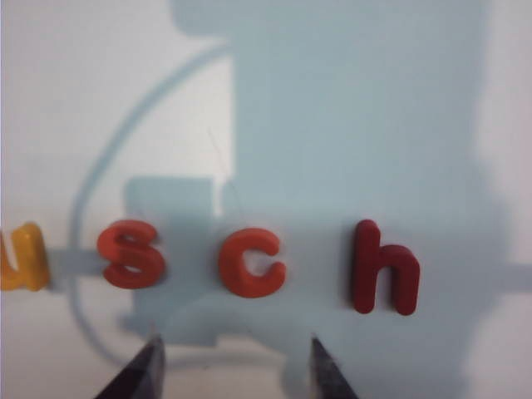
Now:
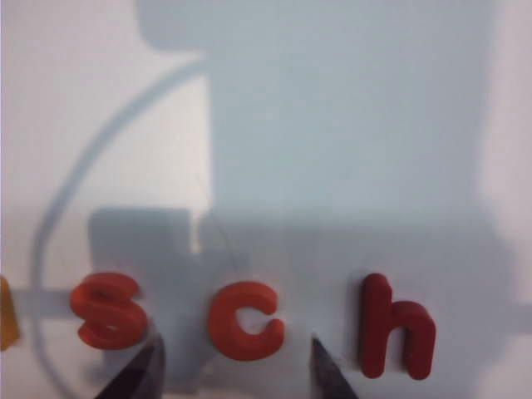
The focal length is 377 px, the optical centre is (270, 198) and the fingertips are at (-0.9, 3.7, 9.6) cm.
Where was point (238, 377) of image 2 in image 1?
[246, 314]
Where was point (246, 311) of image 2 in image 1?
[252, 252]
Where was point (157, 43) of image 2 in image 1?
[188, 29]
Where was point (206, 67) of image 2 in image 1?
[228, 50]
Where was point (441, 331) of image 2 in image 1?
[426, 270]
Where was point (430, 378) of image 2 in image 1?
[416, 314]
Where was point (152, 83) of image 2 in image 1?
[181, 62]
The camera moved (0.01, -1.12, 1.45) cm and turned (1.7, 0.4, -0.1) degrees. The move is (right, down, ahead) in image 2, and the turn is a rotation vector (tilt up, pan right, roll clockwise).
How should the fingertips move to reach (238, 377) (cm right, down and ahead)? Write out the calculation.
Match in image 1: (246, 314)
Lens distortion: small
Corrected for the turn = (246, 314) rotated by (-1.7, -0.4, 0.1) degrees = (243, 326)
Shift in y = 326 - 377 = -51 px
Pixels from centre = 326 - 198 = 128 px
Depth = (focal length × move down - pixels from centre × move ahead) / shift = (377 × (-1.12) - 128 × 1.45) / (-51) = (-422.24 - 185.6) / (-51) = -607.84 / (-51) = 11.9 cm
Right of the camera = (x - centre x) × depth / focal length = (238 - 270) × 11.9 / 377 = -1.0 cm
Down from the camera = (y - centre y) × depth / focal length = (377 - 198) × 11.9 / 377 = 5.7 cm
Offset = (right, down, depth) - fingertips = (-1.0, 5.7, 11.9) - (-0.9, 3.7, 9.6) = (-0.1, 2.0, 2.3) cm
Would closing now pinch that exact spot? no
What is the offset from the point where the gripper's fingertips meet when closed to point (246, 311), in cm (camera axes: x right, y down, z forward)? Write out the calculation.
Match in image 1: (252, 252)
Lens distortion: small
Corrected for the turn = (252, 252) rotated by (-1.7, -0.4, 0.1) degrees = (249, 263)
Shift in y = 263 - 311 = -48 px
Pixels from centre = 263 - 198 = 65 px
Depth = (focal length × move down - pixels from centre × move ahead) / shift = (377 × (-1.12) - 65 × 1.45) / (-48) = (-422.24 - 94.25) / (-48) = -516.49 / (-48) = 10.8 cm
Right of the camera = (x - centre x) × depth / focal length = (246 - 270) × 10.8 / 377 = -0.7 cm
Down from the camera = (y - centre y) × depth / focal length = (311 - 198) × 10.8 / 377 = 3.2 cm
Offset = (right, down, depth) - fingertips = (-0.7, 3.2, 10.8) - (-0.9, 3.7, 9.6) = (0.2, -0.5, 1.2) cm
Would closing now pinch that exact spot? maybe
